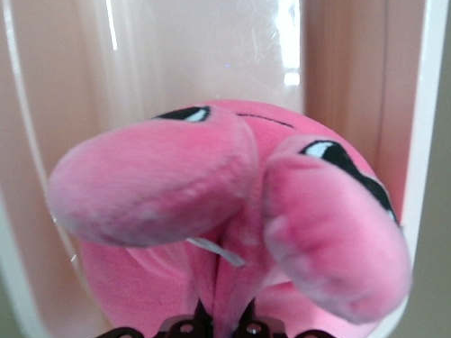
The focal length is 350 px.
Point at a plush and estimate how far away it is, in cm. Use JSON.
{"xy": [225, 205], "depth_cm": 13.0}
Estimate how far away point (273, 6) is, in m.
0.29
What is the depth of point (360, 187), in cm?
13.3
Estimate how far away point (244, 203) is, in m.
0.13
